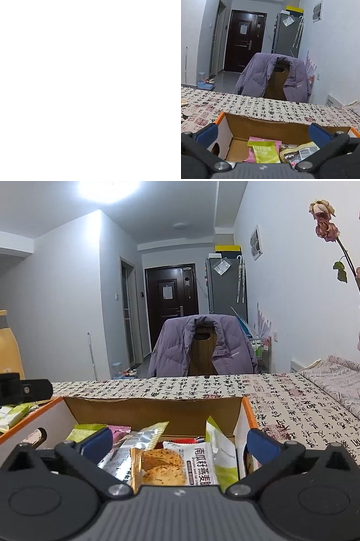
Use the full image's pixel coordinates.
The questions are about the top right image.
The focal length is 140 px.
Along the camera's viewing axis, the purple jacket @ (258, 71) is 1140 millimetres out.
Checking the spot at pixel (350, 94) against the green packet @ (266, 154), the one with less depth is the green packet @ (266, 154).
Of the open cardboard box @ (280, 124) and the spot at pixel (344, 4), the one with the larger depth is the spot at pixel (344, 4).
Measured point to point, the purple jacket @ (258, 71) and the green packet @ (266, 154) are 945 millimetres apart.
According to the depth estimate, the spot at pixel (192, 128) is 323 millimetres from the camera.
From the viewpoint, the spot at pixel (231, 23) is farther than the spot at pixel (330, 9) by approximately 2578 millimetres.
